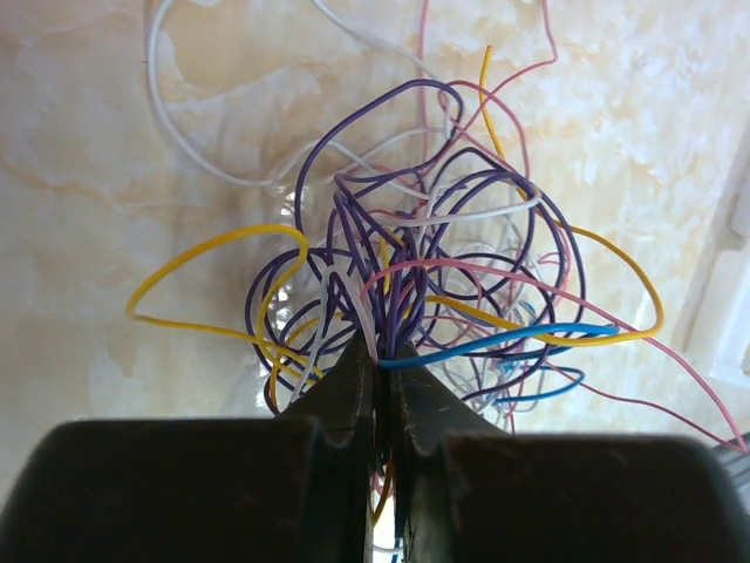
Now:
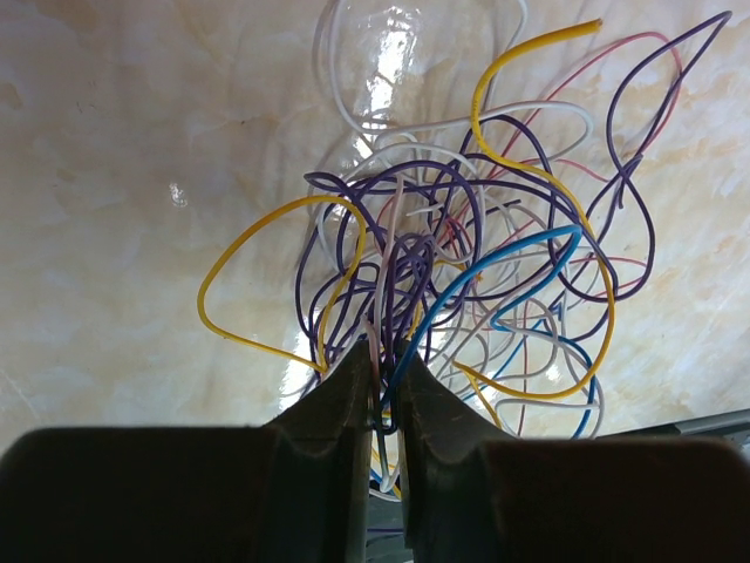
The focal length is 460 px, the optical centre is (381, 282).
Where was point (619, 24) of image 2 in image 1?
out of view
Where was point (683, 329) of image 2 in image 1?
[610, 347]
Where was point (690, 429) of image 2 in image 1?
on the gripper
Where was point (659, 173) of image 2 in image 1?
[517, 152]
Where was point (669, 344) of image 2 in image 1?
[602, 368]
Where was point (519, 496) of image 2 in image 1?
on the gripper
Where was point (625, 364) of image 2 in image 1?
[565, 398]
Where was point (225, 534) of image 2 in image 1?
on the gripper
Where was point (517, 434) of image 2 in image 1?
on the gripper
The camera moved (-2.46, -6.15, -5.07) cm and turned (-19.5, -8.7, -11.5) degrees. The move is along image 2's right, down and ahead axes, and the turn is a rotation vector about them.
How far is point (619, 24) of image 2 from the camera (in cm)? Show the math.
Same point in image 1: out of view, so can't triangulate
Depth by eye ≈ 17.4 cm
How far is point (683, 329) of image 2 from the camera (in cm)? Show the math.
Same point in image 1: (610, 347)
Lens distortion: small
With the camera's turn undone = (610, 347) rotated by (19.5, 8.7, 11.5) degrees = (699, 245)
Disparity in y = 245 − 329 = -84 px
Pixels from centre = 245 − 282 = -37 px
Depth = (focal length × move down − pixels from centre × move ahead) ÷ disparity = (460 × (-6.15) − (-37) × (-5.07)) ÷ (-84) = (-2829 − 187.59) ÷ (-84) = -3016.59 ÷ (-84) = 35.9 cm
